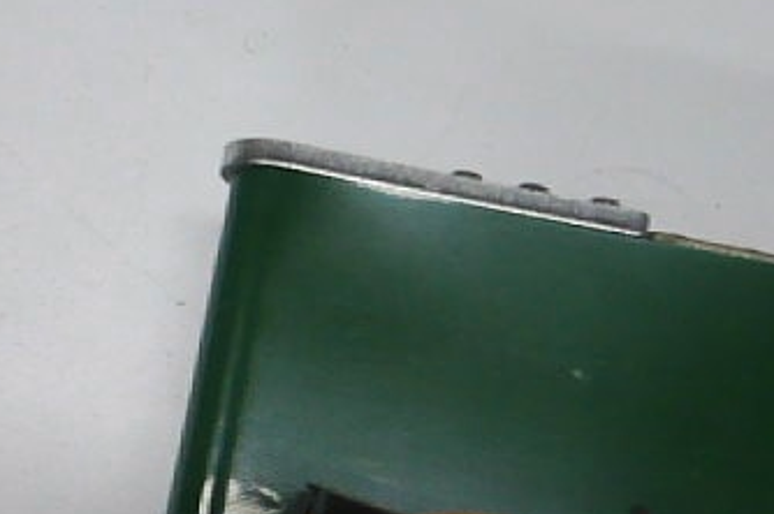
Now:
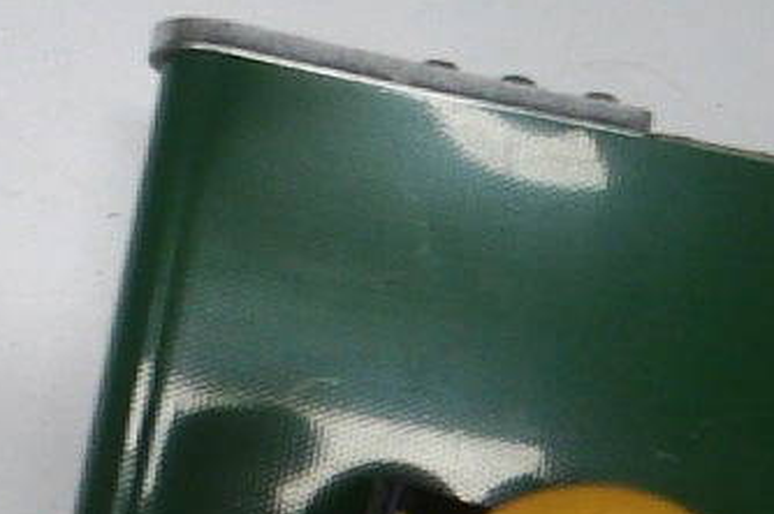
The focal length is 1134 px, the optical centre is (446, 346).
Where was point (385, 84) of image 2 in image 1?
[419, 192]
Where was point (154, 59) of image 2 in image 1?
[225, 172]
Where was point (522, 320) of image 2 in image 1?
[536, 394]
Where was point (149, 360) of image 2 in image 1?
[219, 427]
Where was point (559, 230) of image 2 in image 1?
[568, 317]
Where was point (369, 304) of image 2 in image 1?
[405, 380]
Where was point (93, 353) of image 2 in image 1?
[161, 424]
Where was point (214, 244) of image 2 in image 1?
[275, 329]
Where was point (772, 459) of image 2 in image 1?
out of view
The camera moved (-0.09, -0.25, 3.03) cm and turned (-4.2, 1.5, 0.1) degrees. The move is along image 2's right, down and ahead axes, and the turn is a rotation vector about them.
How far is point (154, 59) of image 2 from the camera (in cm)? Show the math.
Match in image 1: (225, 172)
Lens distortion: small
Without the rotation = (225, 172) rotated by (4.2, -1.5, -0.1) degrees = (190, 85)
Disparity in x = 190 − 154 = 36 px
Pixels from centre = 190 − 446 = -256 px
Depth = (focal length × move right − pixels from centre × move ahead) ÷ disparity = (1134 × (-0.09) − (-256) × 3.03) ÷ 36 = (-102.06 − (-775.68)) ÷ 36 = 673.62 ÷ 36 = 18.7 cm
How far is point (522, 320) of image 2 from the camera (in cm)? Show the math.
Match in image 1: (536, 394)
Lens distortion: small
Without the rotation = (536, 394) rotated by (4.2, -1.5, -0.1) degrees = (506, 311)
Disparity in x = 506 − 522 = -16 px
Pixels from centre = 506 − 446 = 60 px
Depth = (focal length × move right − pixels from centre × move ahead) ÷ disparity = (1134 × (-0.09) − 60 × 3.03) ÷ (-16) = (-102.06 − 181.8) ÷ (-16) = -283.86 ÷ (-16) = 17.7 cm
